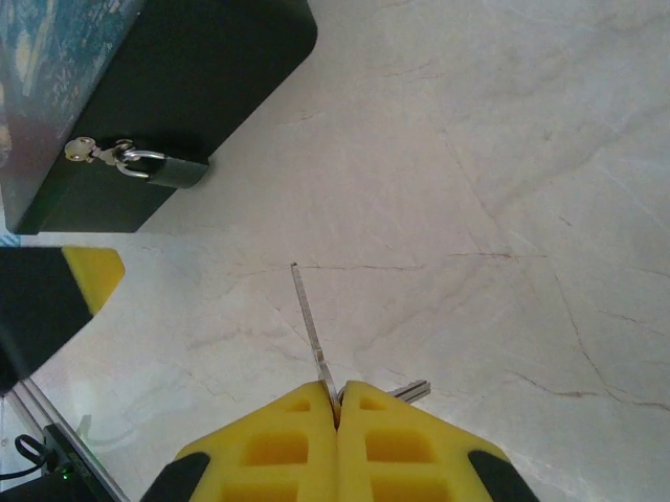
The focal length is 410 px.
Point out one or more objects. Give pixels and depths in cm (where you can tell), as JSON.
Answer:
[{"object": "box", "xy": [209, 73], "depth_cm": 20.3}, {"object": "key", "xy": [314, 335]}, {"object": "table", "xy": [503, 209], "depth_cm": 15.8}, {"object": "small silvery clasp", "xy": [89, 152], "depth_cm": 22.3}, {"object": "padlock", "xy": [173, 169], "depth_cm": 24.9}]

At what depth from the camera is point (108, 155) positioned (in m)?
0.23

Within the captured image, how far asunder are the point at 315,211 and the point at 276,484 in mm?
168

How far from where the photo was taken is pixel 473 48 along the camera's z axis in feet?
0.54

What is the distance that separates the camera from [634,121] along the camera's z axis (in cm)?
13.1

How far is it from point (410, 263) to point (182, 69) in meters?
0.14

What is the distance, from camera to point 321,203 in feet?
0.71

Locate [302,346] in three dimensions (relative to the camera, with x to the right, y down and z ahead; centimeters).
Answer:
(-1.5, 5.2, 22.6)

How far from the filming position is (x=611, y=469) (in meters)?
0.14

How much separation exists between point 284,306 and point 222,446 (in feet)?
0.56

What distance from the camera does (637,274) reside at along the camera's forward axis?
13.2cm

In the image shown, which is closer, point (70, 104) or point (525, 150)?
point (525, 150)

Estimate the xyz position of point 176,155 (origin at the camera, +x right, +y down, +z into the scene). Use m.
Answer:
(-0.093, -0.059, 0.247)

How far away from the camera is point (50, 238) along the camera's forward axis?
47.3cm

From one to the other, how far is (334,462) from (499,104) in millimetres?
146

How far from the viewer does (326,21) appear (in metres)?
0.21

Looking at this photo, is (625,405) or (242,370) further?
(242,370)

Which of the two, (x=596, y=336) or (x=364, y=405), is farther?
(x=596, y=336)
